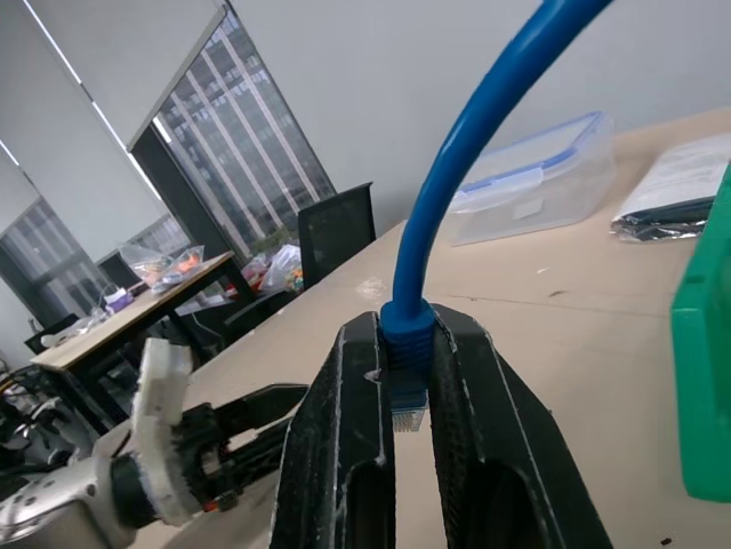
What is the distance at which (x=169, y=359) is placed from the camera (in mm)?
252

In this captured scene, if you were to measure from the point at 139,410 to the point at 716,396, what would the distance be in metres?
0.259

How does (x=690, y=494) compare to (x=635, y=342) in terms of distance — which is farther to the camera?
(x=635, y=342)

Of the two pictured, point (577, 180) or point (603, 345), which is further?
point (577, 180)

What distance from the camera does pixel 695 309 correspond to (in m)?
0.152

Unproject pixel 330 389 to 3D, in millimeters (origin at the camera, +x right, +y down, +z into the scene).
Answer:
(-4, 18, 70)

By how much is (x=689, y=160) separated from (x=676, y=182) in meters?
0.041

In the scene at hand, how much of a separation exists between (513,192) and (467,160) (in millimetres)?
380

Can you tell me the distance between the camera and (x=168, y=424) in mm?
251

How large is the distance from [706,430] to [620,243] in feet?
0.792

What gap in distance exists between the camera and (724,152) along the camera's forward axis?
0.343 m

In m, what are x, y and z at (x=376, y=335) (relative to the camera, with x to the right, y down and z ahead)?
(0.003, 0.011, 0.081)

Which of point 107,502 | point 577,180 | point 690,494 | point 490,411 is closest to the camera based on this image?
point 490,411

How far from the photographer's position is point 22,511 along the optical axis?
0.778ft

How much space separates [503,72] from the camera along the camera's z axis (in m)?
0.061

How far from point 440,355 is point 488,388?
0.044 ft

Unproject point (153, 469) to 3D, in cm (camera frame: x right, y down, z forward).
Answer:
(-11.1, 10.5, 24.0)

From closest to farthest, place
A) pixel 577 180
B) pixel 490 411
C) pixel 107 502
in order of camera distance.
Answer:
pixel 490 411, pixel 107 502, pixel 577 180

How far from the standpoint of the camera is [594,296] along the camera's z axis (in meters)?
0.311

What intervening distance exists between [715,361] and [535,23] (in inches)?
5.74

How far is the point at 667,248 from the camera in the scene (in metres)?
0.320

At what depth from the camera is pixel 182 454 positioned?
25.0 cm

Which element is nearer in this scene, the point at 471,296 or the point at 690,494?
the point at 690,494
